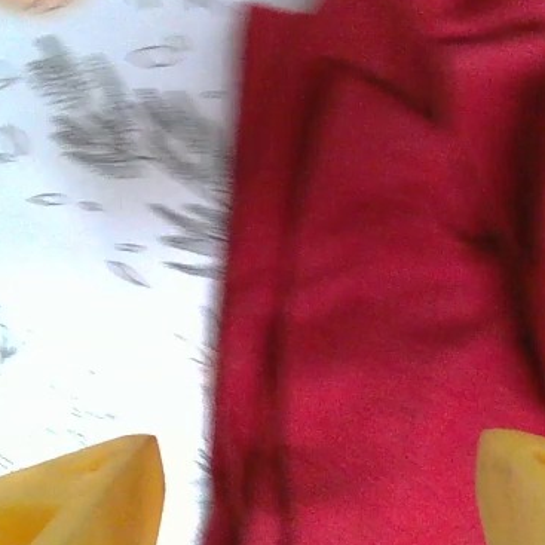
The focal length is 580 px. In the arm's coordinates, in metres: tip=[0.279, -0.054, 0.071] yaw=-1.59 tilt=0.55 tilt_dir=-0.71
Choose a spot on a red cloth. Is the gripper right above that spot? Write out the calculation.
Red cloth: at (507, 214)
Where the gripper would land: (249, 388)
Gap right in the picture ≈ 0.059 m
Gap up in the picture ≈ 0.040 m
Picture right, in the arm's axes = (cos(yaw), sin(yaw)) = (cos(-1.59), sin(-1.59)) = (-0.019, -1.000)
Picture up, in the arm's axes = (-sin(yaw), cos(yaw)) = (1.000, -0.019)
Move = gap right × picture right + gap up × picture up = 0.059 × (-0.019, -1.000) + 0.040 × (1.000, -0.019) = (0.039, -0.060) m
Target = tip + move = (0.279, -0.054) + (0.039, -0.060) = (0.318, -0.114) m
Length of the move = √(0.039² + (-0.060)²) = 0.072 m
Lined up (within 0.02 m)? 0.072 ≥ 0.02, so no
